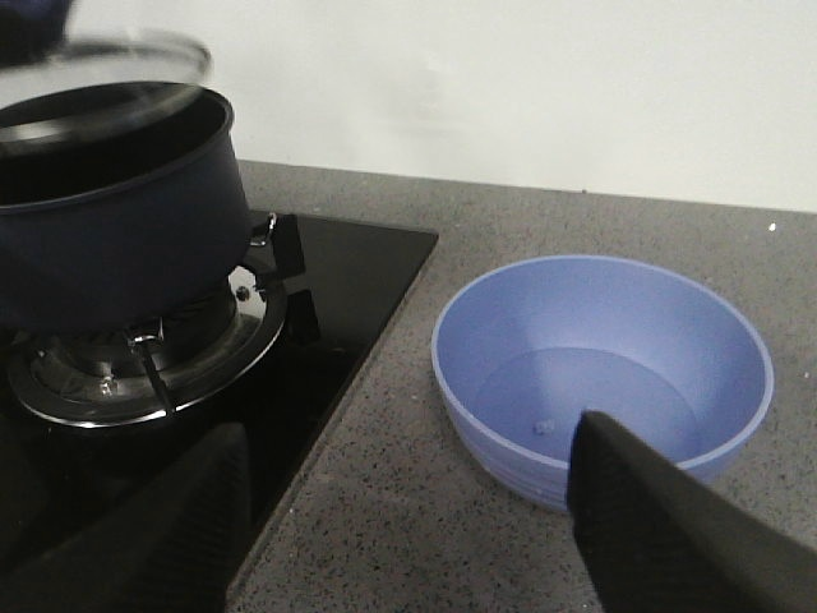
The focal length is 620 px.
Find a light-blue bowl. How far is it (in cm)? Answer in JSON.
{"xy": [549, 339], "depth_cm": 37.1}
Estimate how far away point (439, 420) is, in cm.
35.4
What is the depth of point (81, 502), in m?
0.32
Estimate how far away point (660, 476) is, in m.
0.09
